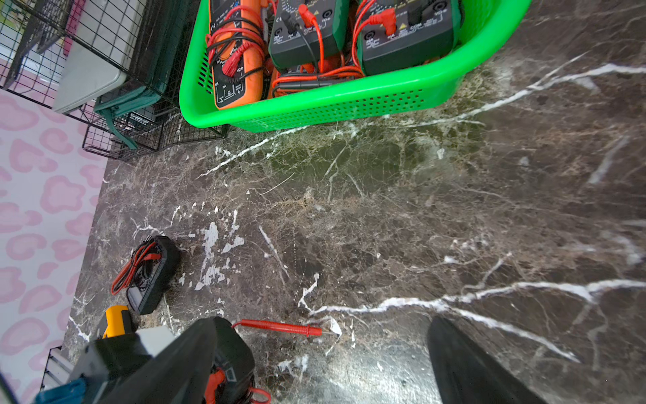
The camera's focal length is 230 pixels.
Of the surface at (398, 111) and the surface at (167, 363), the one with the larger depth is the surface at (398, 111).
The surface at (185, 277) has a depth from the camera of 0.383 meters.
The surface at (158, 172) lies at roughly 0.489 meters from the camera.
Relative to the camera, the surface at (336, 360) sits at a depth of 0.244 meters.
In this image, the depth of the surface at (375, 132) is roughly 0.275 meters.
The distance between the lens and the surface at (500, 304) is 0.192 meters.
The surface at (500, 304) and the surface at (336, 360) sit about 0.165 meters from each other.
